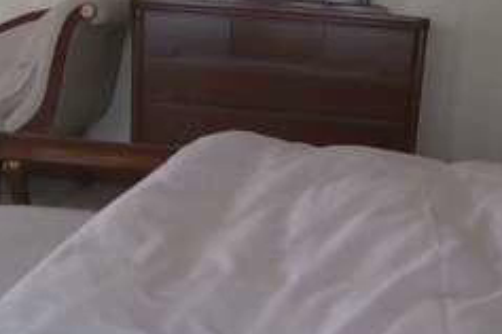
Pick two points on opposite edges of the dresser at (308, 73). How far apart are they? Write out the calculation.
Physical size ≈ 111.2 cm
Edge pixels: (133, 69), (421, 76)
Apparent size = √((421 - 133)² + (76 - 69)²) = 288 px
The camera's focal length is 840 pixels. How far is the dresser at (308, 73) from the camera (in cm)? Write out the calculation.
Depth = focal length × physical size / apparent size = 840 × 111.2 / 288 = 324.3 cm
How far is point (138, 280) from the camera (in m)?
0.900
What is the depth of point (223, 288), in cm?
92.8
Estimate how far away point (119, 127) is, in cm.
362.1
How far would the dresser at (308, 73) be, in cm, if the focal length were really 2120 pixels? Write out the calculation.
Depth = focal length × physical size / apparent size = 2120 × 111.2 / 288 = 818.6 cm
